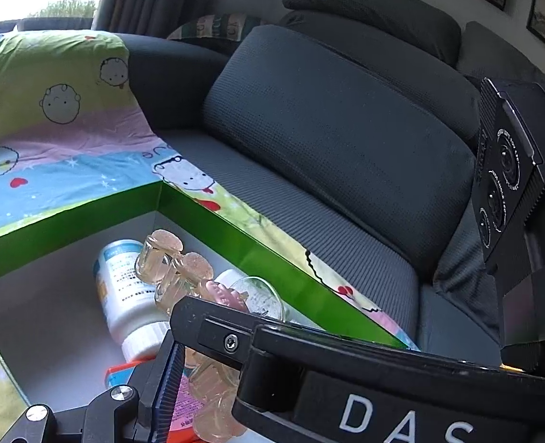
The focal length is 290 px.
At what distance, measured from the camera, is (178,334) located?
3.78 inches

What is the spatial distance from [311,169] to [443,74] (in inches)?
20.15

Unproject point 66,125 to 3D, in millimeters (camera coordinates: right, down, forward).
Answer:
(-346, -183, 404)

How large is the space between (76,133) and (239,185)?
30.9 cm

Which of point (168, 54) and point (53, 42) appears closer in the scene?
point (53, 42)

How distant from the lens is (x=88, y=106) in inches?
17.25

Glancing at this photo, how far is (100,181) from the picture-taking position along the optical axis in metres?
0.349

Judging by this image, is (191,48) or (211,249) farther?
(191,48)

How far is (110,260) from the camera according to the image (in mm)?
189

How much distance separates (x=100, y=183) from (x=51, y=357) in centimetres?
26.1

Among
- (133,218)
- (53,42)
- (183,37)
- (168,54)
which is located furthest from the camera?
(183,37)

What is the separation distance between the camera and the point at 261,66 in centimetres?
65.5

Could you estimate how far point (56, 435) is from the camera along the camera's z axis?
0.048 metres

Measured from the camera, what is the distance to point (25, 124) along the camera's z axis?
1.144 ft

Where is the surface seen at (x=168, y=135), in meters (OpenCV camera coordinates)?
(-0.222, -0.195, 0.607)

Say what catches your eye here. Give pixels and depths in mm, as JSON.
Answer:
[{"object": "pale blue label", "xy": [122, 289], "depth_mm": 172}, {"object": "green-walled box", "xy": [60, 227], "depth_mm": 181}, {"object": "dark grey sofa", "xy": [327, 125], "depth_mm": 620}]

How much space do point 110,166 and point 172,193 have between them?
0.200 m

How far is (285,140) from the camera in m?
0.635
